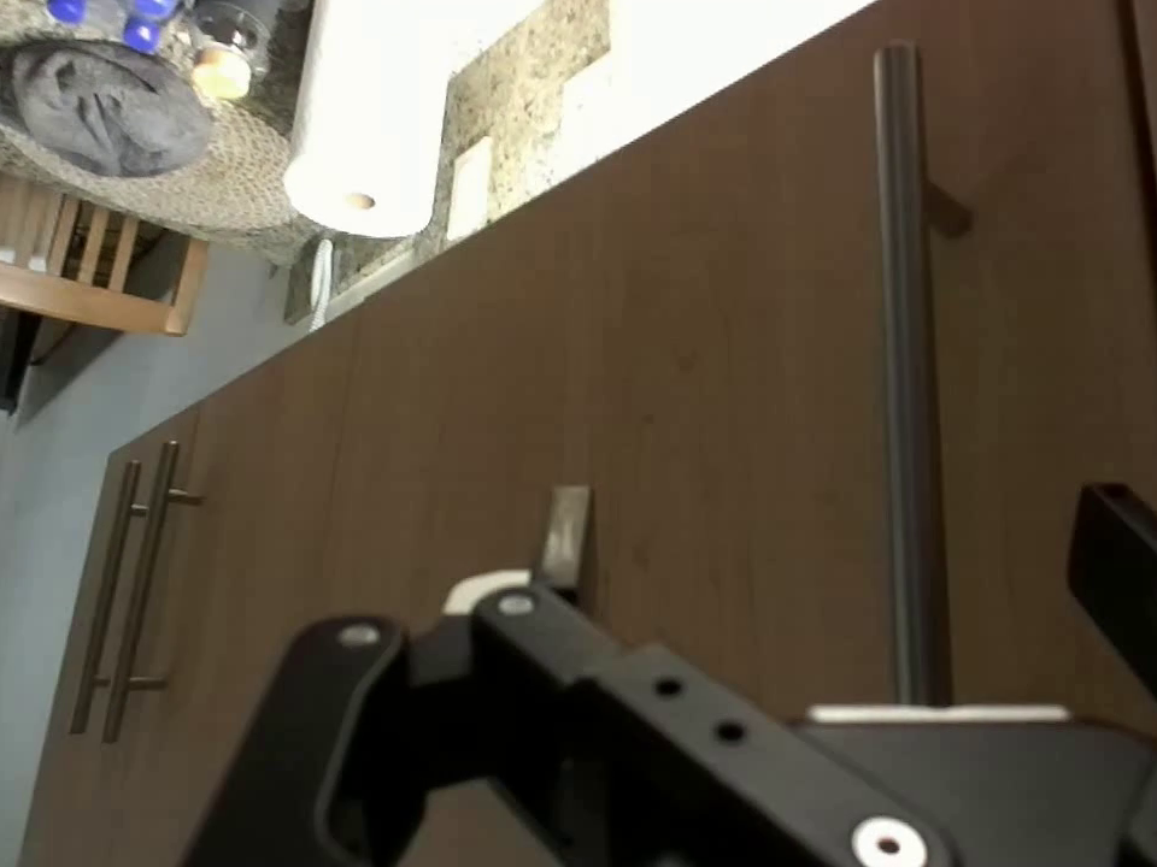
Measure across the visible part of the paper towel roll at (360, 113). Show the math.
Real size ≈ 15.8 cm
Opposite edges: (297, 106), (443, 123)
Size in the image = √((443 − 297)² + (123 − 106)²) = 147 px
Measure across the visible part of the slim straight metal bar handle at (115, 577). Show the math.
Real size ≈ 20.2 cm
Opposite edges: (83, 732), (139, 464)
Size in the image = √((139 − 83)² + (732 − 464)²) = 274 px
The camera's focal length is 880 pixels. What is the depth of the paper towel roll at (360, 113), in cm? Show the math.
Depth = focal length × real size / size in the image = 880 × 15.8 / 147 = 94.6 cm
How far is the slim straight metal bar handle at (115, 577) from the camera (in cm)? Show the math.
Depth = focal length × real size / size in the image = 880 × 20.2 / 274 = 64.9 cm
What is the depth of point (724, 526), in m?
0.270
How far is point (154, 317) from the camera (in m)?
1.601
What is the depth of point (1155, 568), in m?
0.134
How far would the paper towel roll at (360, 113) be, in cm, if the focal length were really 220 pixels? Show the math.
Depth = focal length × real size / size in the image = 220 × 15.8 / 147 = 23.6 cm
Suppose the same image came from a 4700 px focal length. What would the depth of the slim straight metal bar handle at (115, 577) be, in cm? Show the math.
Depth = focal length × real size / size in the image = 4700 × 20.2 / 274 = 346.5 cm
